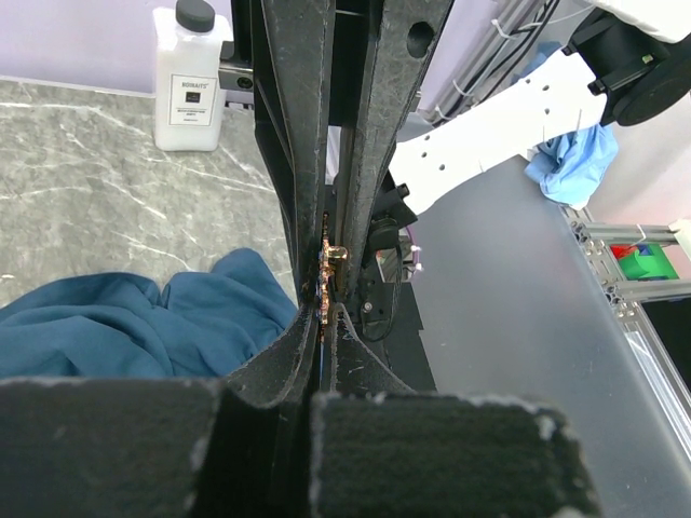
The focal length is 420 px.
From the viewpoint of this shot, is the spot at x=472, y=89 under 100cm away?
Yes.
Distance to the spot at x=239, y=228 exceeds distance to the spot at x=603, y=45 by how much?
Approximately 15.2cm.
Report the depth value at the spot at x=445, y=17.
Approximately 10.9cm.
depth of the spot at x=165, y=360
Approximately 37.8cm.
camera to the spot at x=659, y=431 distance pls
Approximately 59.8cm.
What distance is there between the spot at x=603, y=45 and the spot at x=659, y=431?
Approximately 54.1cm.
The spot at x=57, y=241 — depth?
Approximately 42.4cm.
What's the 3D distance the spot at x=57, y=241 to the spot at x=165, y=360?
Approximately 17.6cm.
